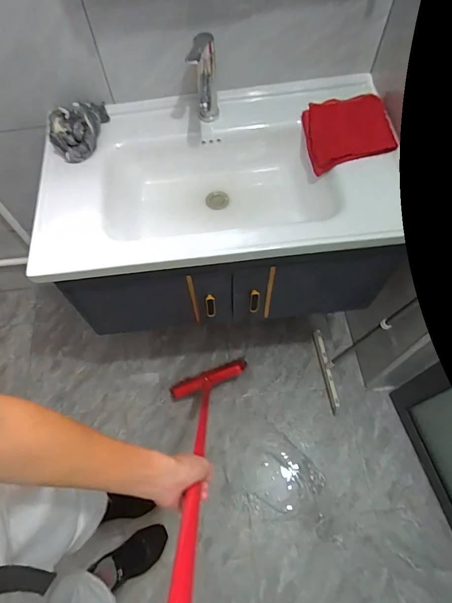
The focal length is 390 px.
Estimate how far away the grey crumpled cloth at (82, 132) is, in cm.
93.0
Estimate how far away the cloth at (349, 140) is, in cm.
87.4
